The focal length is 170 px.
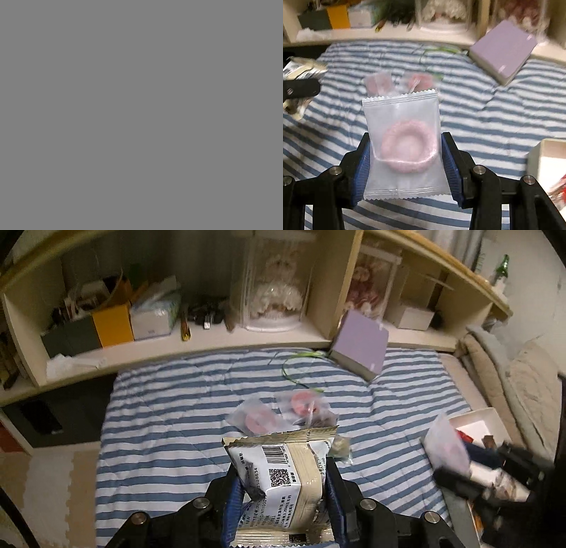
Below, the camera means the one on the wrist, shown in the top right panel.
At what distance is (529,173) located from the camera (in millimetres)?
197

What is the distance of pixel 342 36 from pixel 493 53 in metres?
0.412

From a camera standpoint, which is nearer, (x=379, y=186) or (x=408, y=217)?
(x=379, y=186)

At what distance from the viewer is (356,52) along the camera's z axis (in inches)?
14.16

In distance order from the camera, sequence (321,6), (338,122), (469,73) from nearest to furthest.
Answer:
(338,122)
(469,73)
(321,6)

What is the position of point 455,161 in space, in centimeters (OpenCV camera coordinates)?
(1.6, 2.4, 8.7)

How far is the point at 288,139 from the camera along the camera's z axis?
23.7 cm

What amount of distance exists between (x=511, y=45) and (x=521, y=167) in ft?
0.732

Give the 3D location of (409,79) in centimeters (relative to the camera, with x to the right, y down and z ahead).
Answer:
(-2.7, -6.3, 30.1)

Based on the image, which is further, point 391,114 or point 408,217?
point 408,217

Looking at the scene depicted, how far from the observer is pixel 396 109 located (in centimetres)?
11.5

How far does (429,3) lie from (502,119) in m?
0.313

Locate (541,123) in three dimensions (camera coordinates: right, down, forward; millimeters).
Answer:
(197, 20, 244)

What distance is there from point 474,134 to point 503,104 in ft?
0.253

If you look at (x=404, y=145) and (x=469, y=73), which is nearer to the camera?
(x=404, y=145)

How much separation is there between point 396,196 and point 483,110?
8.11 inches

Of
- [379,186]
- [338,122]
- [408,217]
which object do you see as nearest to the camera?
[379,186]

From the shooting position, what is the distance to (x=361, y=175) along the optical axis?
0.265ft

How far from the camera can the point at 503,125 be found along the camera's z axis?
248mm

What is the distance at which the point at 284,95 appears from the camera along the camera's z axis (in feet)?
0.358

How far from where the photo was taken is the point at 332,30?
0.463m

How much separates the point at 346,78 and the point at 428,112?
0.861 ft

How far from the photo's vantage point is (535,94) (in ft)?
0.908
